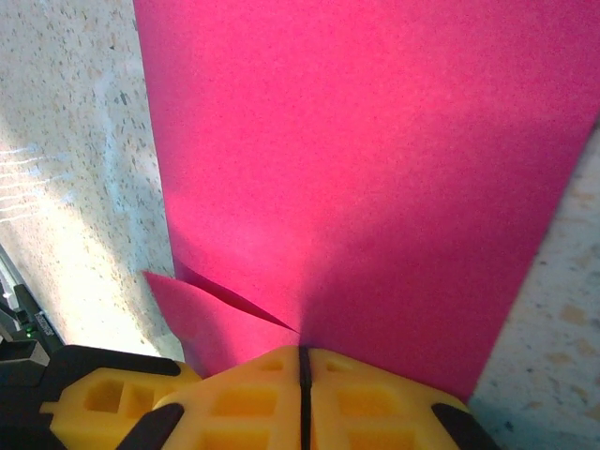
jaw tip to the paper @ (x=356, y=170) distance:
5 cm.
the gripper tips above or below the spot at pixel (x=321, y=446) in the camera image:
Above.
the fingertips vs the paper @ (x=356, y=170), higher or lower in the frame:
Lower.
